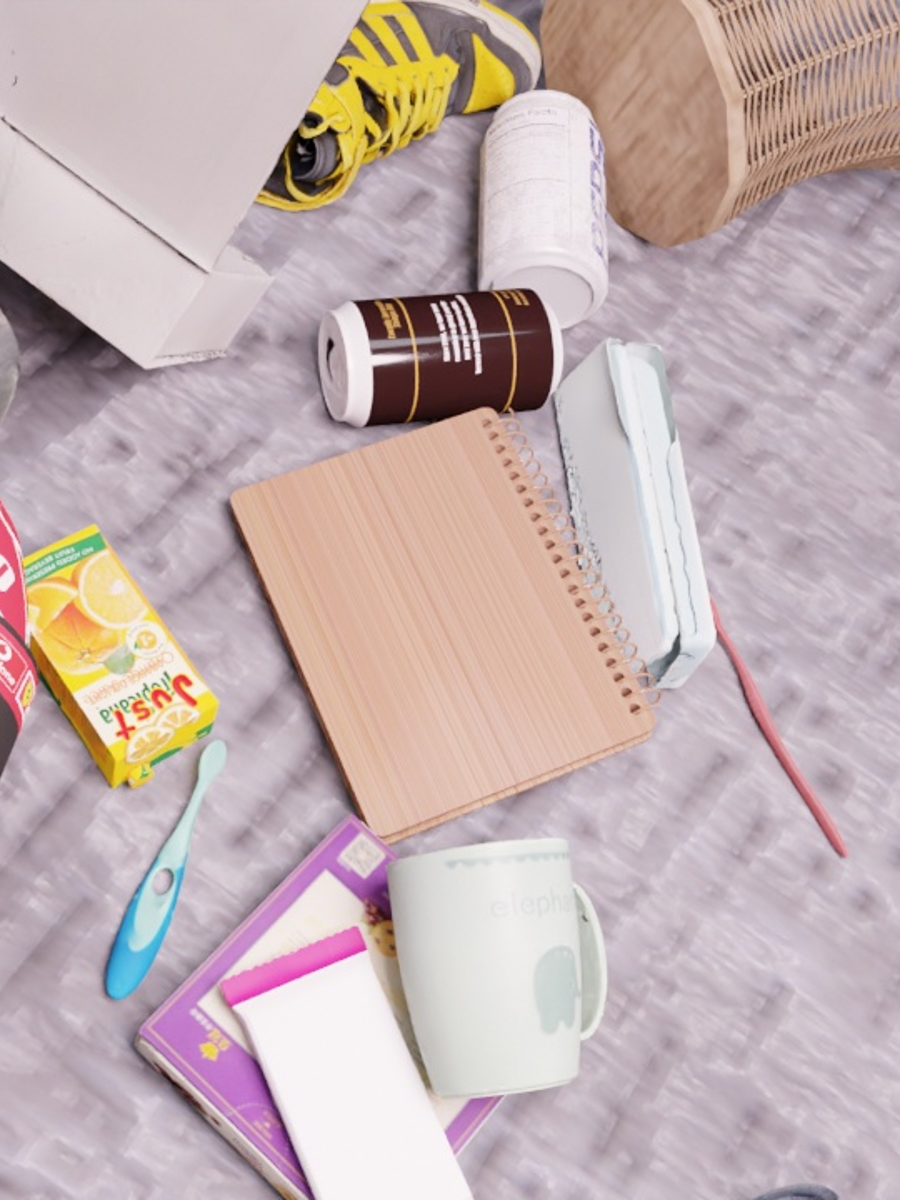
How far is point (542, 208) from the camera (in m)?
0.901
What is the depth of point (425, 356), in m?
0.842
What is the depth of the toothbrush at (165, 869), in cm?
74.0
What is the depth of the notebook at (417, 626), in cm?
81.2
